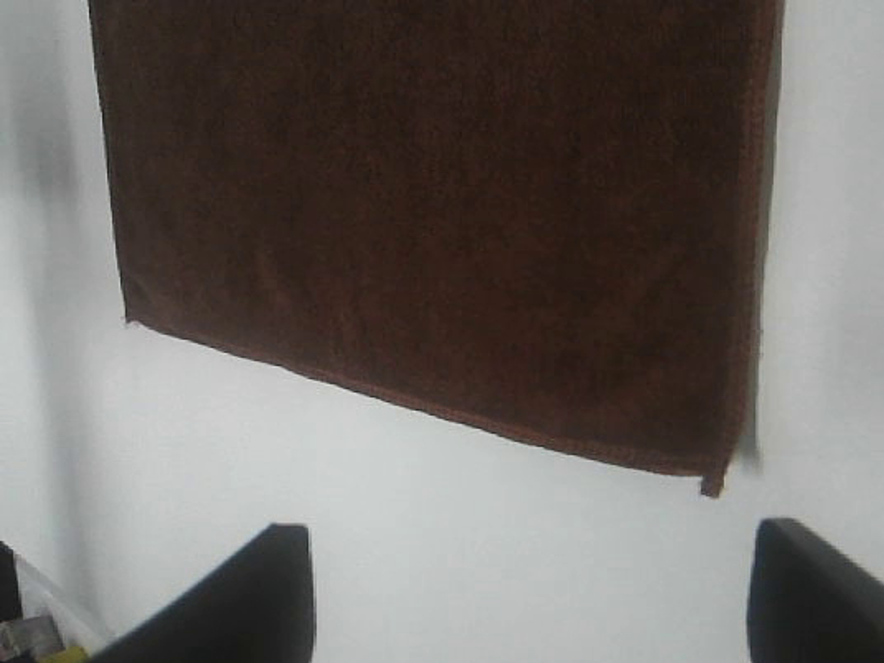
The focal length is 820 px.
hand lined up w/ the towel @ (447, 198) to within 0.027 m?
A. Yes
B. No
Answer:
B. No
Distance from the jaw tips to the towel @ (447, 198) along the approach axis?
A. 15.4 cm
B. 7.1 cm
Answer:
A. 15.4 cm
